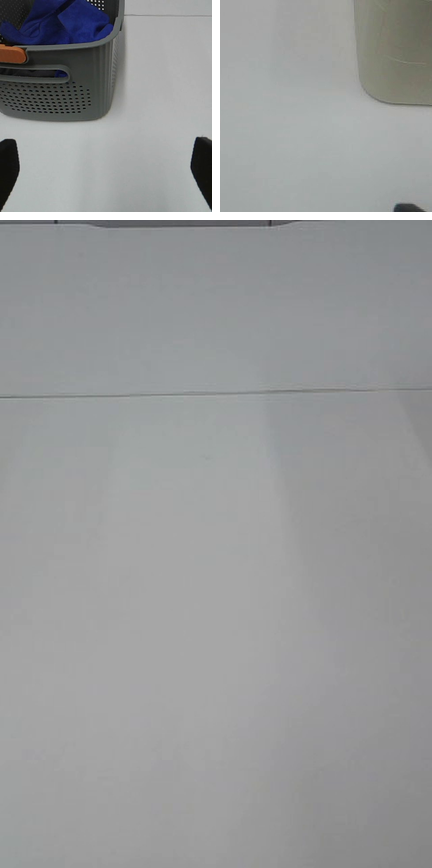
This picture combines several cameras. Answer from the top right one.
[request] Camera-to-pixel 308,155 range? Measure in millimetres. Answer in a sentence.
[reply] Its depth is about 386 mm.
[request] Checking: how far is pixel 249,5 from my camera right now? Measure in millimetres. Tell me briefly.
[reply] Looks like 497 mm.
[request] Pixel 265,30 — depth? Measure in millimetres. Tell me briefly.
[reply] Estimated at 476 mm.
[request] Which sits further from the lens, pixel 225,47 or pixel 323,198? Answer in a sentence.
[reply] Pixel 225,47 lies farther out.
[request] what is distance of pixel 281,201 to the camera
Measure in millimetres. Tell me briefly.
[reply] Close to 357 mm.
